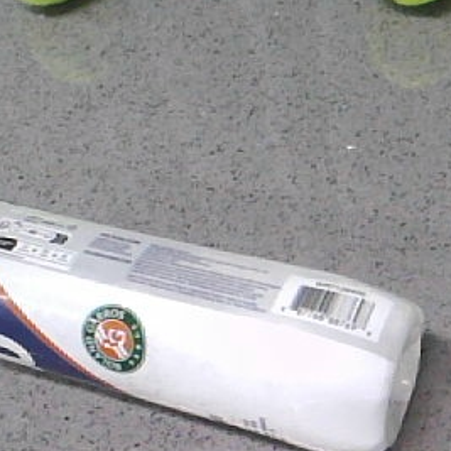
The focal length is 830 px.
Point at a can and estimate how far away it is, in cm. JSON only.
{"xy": [296, 355], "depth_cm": 31.5}
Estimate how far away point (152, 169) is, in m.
0.48
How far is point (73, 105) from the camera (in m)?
0.52
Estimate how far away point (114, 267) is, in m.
0.35
